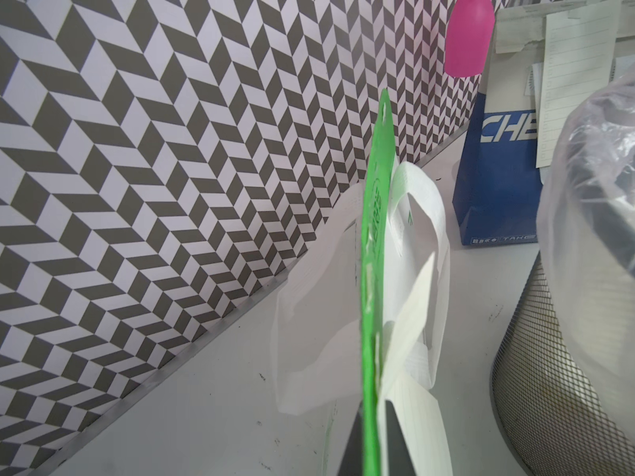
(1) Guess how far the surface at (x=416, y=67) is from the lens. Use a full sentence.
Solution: The camera sees the surface at (x=416, y=67) at a depth of 0.488 meters.
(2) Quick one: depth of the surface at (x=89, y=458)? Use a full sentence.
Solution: Along the camera's viewing axis, the surface at (x=89, y=458) is 0.359 meters out.
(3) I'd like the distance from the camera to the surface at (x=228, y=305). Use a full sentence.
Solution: The distance between the lens and the surface at (x=228, y=305) is 0.454 meters.
